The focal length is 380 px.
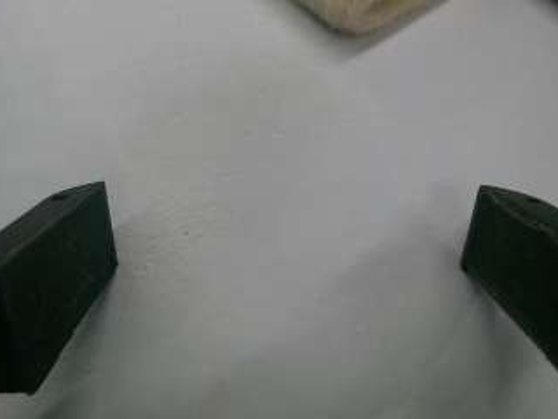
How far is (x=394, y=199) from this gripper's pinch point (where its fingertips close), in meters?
0.028

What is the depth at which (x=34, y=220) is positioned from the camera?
2.66 inches

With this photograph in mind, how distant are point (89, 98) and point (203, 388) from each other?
9.2 cm

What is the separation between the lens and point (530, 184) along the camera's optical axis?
11.4 centimetres

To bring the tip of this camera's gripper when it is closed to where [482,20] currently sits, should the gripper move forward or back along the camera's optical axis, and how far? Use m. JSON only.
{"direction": "forward", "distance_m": 0.029}

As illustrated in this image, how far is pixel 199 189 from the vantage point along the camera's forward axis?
10.6cm

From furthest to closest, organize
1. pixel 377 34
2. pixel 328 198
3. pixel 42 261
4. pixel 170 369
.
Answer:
pixel 377 34 → pixel 328 198 → pixel 170 369 → pixel 42 261

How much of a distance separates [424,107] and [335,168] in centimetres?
3.8

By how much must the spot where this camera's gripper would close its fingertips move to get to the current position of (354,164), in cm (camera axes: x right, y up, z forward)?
(1.6, 1.5, 0.0)

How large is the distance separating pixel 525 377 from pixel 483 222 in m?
0.041

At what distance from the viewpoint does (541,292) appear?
0.227 ft

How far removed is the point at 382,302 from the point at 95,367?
0.071 meters

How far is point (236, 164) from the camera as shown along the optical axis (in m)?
0.110

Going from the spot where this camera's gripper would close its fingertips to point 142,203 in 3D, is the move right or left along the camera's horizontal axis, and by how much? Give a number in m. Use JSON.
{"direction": "left", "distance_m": 0.044}

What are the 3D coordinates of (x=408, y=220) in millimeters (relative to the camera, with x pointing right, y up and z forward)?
(36, -3, 106)

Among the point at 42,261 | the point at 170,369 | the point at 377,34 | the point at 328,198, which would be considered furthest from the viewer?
the point at 377,34

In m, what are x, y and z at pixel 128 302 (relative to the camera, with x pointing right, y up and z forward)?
(-0.038, -0.023, 0.093)

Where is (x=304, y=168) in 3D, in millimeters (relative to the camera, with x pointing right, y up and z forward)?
(7, 12, 111)

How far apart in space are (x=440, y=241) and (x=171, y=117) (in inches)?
3.38

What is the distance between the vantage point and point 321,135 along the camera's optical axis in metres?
0.116

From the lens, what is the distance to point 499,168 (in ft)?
0.378

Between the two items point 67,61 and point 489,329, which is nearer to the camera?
point 489,329

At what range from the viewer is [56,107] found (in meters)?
0.114

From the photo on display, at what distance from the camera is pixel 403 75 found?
12.8cm

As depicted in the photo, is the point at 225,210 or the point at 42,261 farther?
the point at 225,210

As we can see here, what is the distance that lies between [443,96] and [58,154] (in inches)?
4.77
